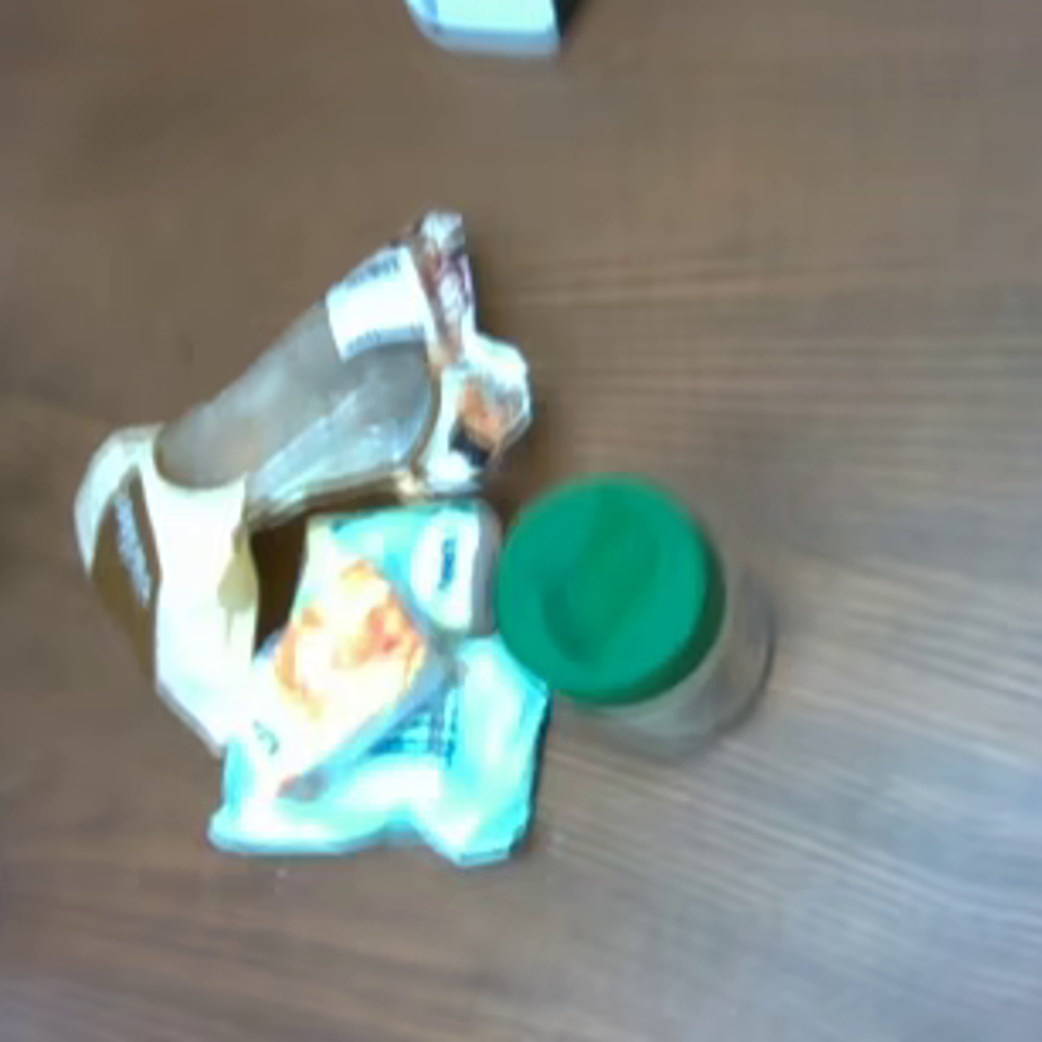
Query: narrower than 3 centimetres, the green-lidded jar @ x=629, y=616? Write 1 for yes and 0 for no.
Result: 0
Query: Need depth of the green-lidded jar @ x=629, y=616 from the camera. Reply in plain English.
Result: 30.7 centimetres from the camera.
